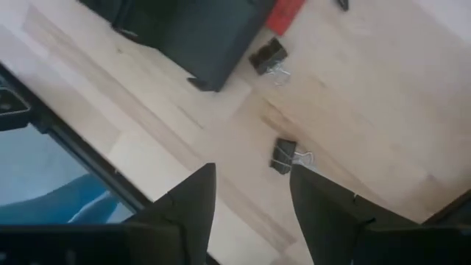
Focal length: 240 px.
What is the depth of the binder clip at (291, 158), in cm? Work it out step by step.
Real size ≈ 4.1 cm
Edge pixels: (272, 153), (311, 164)
Size in the image = √((311 − 272)² + (164 − 153)²) = 41 px
Distance = focal length × real size / size in the image = 240 × 4.1 / 41 = 24.0 cm
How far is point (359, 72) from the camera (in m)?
0.216
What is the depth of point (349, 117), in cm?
22.5
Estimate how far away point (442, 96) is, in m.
0.205
